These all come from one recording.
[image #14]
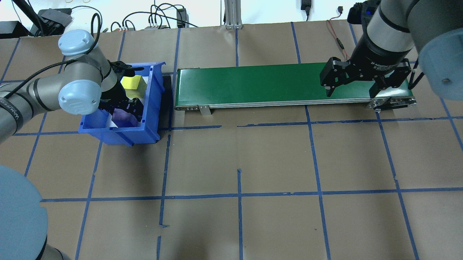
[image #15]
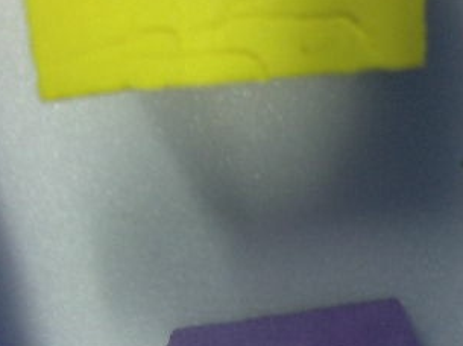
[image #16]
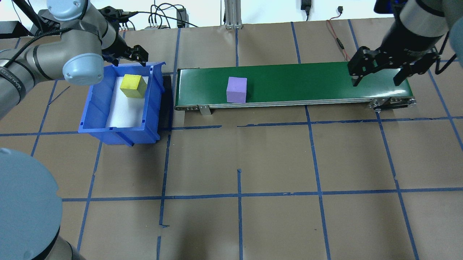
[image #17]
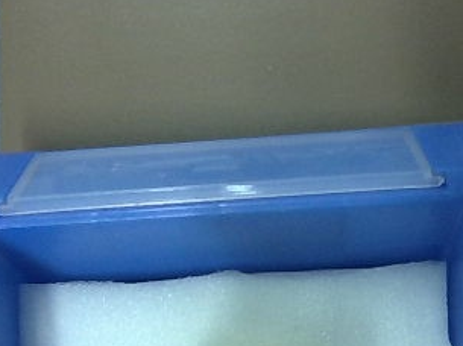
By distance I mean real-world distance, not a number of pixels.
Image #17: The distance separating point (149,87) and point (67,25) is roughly five centimetres.
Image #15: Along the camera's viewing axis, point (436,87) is seventeen centimetres out.
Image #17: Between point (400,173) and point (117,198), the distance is ten centimetres.
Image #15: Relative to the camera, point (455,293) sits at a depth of seventeen centimetres.
